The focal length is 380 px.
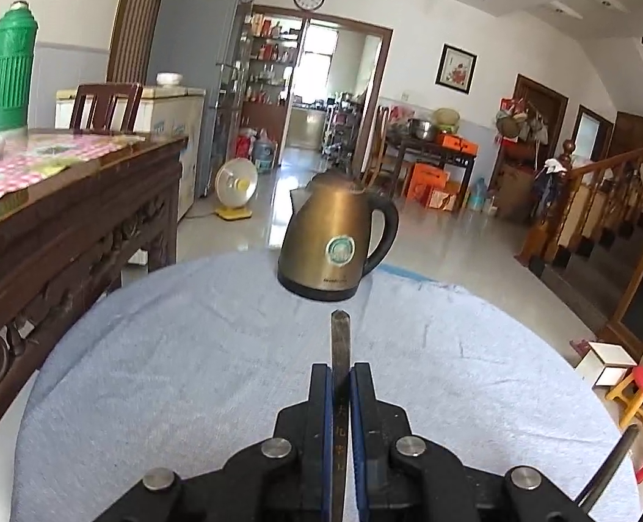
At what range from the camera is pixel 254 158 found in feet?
13.67

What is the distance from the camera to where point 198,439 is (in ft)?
1.15

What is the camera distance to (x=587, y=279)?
2.49 meters

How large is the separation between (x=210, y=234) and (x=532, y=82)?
4706mm

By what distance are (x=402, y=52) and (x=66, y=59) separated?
3.87m

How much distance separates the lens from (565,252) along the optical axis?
2.88 m

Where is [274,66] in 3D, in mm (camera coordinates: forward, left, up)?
(4163, 592, 2398)

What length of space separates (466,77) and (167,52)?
143.98 inches

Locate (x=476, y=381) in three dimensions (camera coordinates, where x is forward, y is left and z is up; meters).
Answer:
(0.524, -0.240, -0.185)

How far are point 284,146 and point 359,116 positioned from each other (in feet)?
3.52

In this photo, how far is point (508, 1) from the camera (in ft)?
10.51

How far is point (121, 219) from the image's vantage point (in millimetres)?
612

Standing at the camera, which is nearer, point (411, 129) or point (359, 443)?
point (359, 443)

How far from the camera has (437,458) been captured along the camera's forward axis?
0.231 feet

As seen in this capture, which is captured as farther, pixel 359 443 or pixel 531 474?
pixel 359 443

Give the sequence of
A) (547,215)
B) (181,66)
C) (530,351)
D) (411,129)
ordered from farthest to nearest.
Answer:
(411,129)
(547,215)
(181,66)
(530,351)

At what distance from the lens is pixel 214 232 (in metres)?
2.42

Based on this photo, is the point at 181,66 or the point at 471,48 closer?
the point at 181,66

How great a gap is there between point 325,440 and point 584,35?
233.97 inches

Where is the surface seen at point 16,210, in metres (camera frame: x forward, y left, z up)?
(0.304, 0.331, 0.059)

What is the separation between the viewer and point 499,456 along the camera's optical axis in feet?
1.27

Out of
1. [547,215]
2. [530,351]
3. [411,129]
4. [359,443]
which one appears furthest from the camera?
[411,129]

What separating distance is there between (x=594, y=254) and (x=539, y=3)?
2834 millimetres
